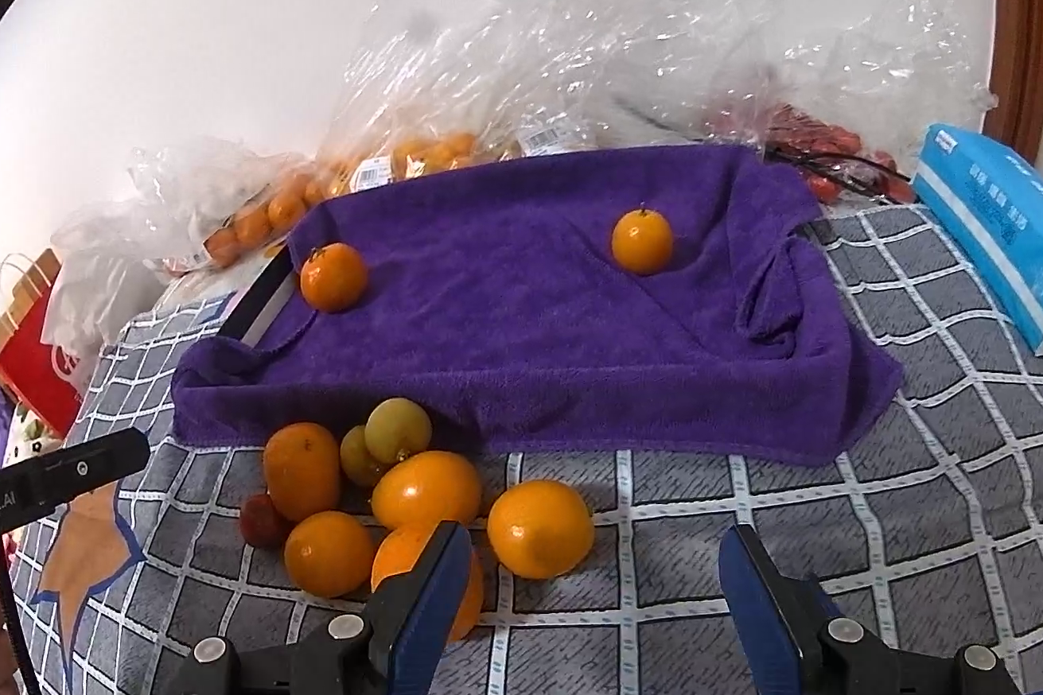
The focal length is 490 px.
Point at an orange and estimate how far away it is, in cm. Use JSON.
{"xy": [538, 524], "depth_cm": 14.6}
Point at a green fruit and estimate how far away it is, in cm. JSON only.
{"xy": [396, 430], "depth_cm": 16.7}
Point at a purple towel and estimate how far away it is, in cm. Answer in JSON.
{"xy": [498, 312], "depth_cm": 24.6}
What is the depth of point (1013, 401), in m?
0.159
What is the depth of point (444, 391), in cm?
17.4
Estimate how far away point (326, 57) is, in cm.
34.7
